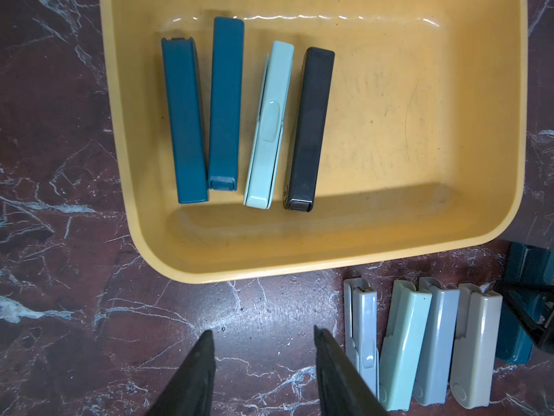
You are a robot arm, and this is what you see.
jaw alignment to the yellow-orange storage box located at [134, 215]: left by 96 millimetres, up by 5 millimetres
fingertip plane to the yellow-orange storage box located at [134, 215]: 89 millimetres
